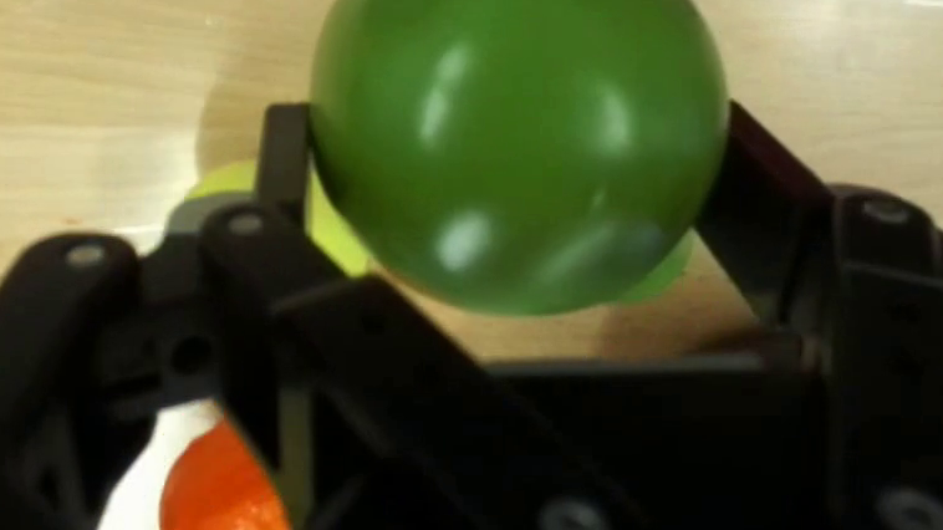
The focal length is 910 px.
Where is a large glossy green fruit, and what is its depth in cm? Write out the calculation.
Location: (520, 100)
Opposite edges: (312, 109), (727, 109)
Size in pixels = 727 - 312 = 415 px
True size: about 6.4 cm
Depth = focal length * true size / size in pixels = 910 * 6.4 / 415 = 14.0 cm
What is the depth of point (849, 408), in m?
0.079
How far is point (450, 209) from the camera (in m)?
0.133
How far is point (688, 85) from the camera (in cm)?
13.3
